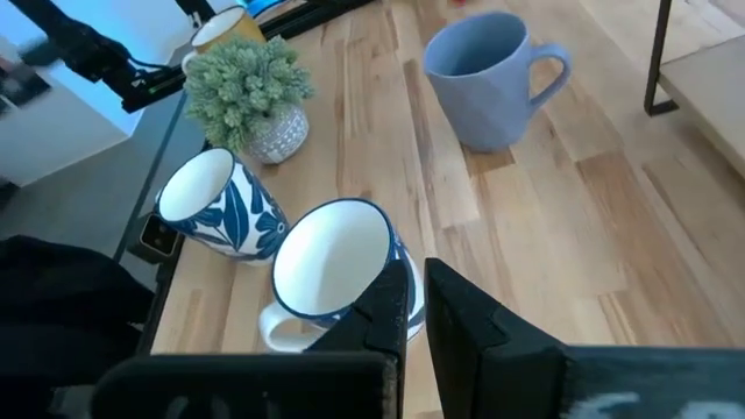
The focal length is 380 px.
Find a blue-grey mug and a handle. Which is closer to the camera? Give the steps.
Blue-grey mug: pixel (482, 54), depth ≈ 35.5 cm
Handle: pixel (552, 50), depth ≈ 29.6 cm
Depths: 29.6 < 35.5
Closer to the camera: handle
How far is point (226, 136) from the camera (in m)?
0.424
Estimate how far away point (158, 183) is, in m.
2.371
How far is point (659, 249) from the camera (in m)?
0.262
